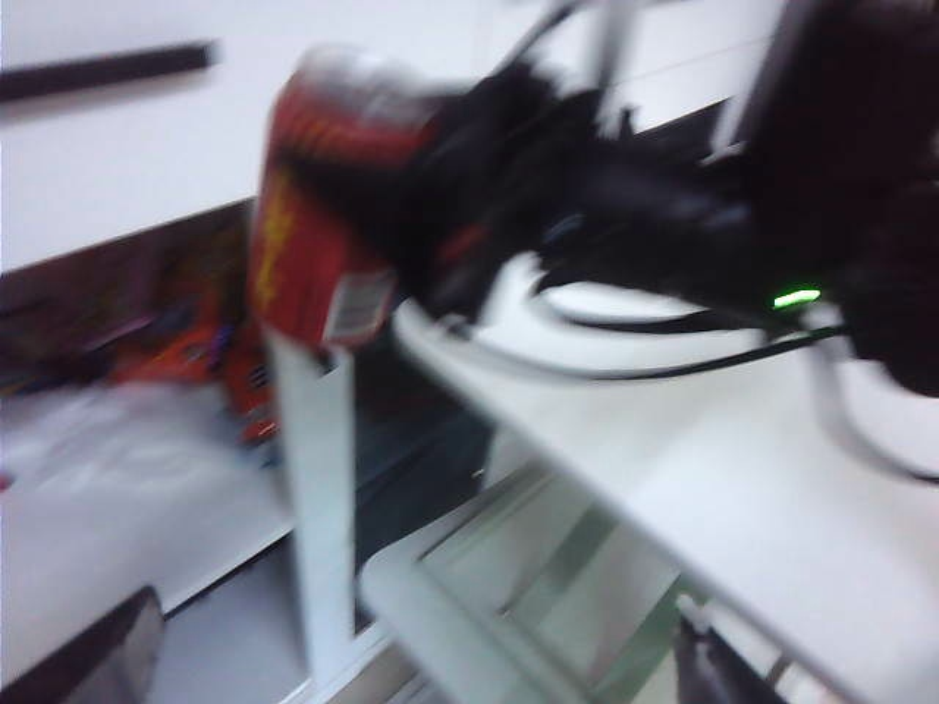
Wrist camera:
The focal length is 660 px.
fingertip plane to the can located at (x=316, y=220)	6in
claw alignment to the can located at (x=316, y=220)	Left 2in, up 0in
